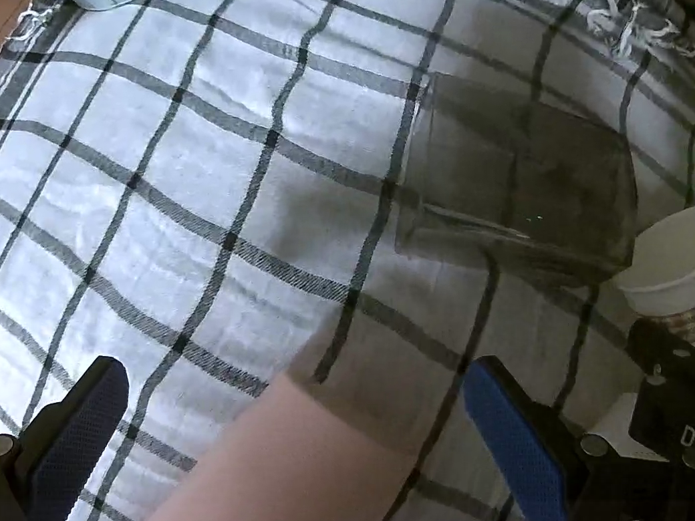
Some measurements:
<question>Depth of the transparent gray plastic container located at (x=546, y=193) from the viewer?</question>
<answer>13cm</answer>
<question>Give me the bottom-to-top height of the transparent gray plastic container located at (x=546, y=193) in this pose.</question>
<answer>5cm</answer>
